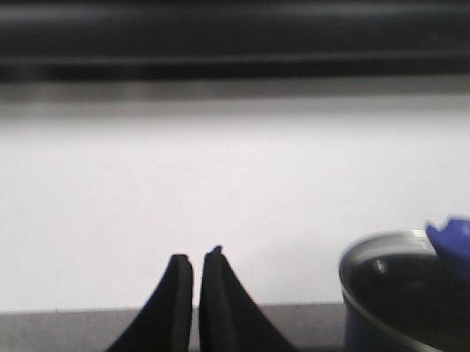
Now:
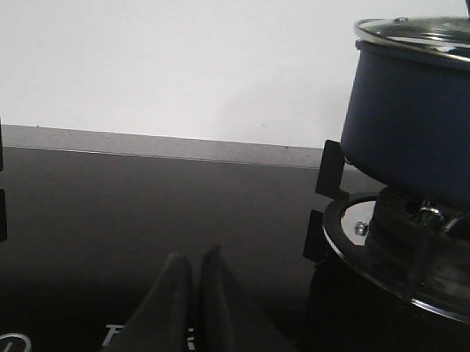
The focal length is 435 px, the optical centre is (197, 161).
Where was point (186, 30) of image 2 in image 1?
[187, 210]
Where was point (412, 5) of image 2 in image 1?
[397, 165]
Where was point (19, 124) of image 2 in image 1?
[38, 310]
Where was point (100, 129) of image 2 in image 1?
[115, 306]
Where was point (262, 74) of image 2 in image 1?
[264, 240]
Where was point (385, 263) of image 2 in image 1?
out of view
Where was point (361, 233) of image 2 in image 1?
out of view
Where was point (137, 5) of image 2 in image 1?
[140, 195]
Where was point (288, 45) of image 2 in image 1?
[285, 212]
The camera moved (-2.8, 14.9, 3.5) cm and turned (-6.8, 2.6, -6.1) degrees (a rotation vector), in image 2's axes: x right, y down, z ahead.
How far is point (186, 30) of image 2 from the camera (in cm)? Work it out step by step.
In image 1: (187, 210)
Lens distortion: small
Without the rotation = (187, 210) rotated by (6.8, -2.6, 6.1) degrees = (165, 156)
Shift in y = 156 - 30 = 126 px
Pixels from centre = 156 - 161 = -5 px
Depth = (focal length * move down - pixels from centre * move ahead) / shift = (435 * 14.9 - (-5) * 3.5) / 126 = (6481.5 - (-17.5)) / 126 = 6499 / 126 = 51.6 cm
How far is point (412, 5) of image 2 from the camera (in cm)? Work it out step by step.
In image 1: (397, 165)
Lens distortion: small
Without the rotation = (397, 165) rotated by (6.8, -2.6, 6.1) degrees = (375, 134)
Shift in y = 134 - 5 = 129 px
Pixels from centre = 134 - 161 = -27 px
Depth = (focal length * move down - pixels from centre * move ahead) / shift = (435 * 14.9 - (-27) * 3.5) / 129 = (6481.5 - (-94.5)) / 129 = 6576 / 129 = 51.0 cm
